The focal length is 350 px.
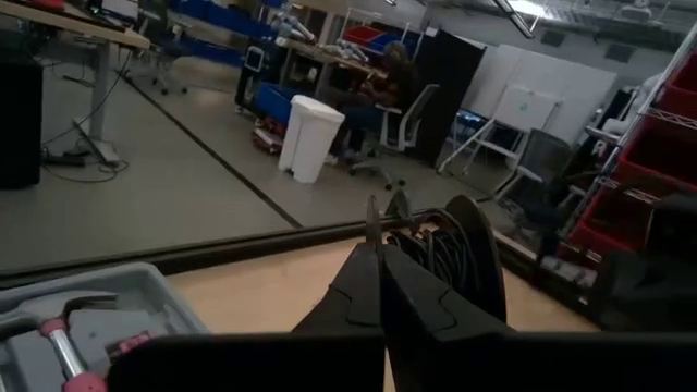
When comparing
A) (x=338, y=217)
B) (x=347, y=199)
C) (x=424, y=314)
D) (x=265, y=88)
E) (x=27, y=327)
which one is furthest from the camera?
(x=265, y=88)

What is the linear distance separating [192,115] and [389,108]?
199.5 centimetres

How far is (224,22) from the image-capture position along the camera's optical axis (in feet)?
15.37

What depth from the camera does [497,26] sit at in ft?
17.02

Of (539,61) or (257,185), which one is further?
(539,61)

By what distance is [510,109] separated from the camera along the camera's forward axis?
456.4 centimetres

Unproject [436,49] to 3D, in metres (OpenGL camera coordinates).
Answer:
(1.065, 1.864, -4.383)

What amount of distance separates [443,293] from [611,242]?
74.40 inches

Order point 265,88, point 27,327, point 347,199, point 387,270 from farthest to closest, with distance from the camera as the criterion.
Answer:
1. point 265,88
2. point 347,199
3. point 27,327
4. point 387,270

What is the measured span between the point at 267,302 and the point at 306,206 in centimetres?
224.6

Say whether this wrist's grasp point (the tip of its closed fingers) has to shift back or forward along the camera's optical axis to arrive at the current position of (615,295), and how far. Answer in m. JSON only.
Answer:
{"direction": "forward", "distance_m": 0.121}

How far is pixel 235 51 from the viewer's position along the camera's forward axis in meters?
4.96

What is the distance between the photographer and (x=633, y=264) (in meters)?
0.26

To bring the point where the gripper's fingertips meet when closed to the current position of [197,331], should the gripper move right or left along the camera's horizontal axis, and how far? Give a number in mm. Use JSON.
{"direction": "left", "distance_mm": 121}

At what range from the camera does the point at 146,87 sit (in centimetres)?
395.0

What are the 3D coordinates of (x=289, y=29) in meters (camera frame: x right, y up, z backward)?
(-0.649, 1.779, -3.695)

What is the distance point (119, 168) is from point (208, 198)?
0.56m

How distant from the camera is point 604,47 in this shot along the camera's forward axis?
15.170 ft

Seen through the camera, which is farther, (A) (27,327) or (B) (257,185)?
(B) (257,185)

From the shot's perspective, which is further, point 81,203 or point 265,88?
point 265,88

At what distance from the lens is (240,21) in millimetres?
4760

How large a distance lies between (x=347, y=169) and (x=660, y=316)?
3.50 metres

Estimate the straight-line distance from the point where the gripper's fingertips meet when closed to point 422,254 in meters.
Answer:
0.02

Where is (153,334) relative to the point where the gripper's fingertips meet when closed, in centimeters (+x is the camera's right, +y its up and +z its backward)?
(-14.8, -7.6, -13.5)

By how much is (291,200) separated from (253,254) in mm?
2191

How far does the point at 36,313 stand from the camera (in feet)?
0.74

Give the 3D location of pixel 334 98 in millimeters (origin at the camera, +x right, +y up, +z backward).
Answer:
(-156, 982, -3452)
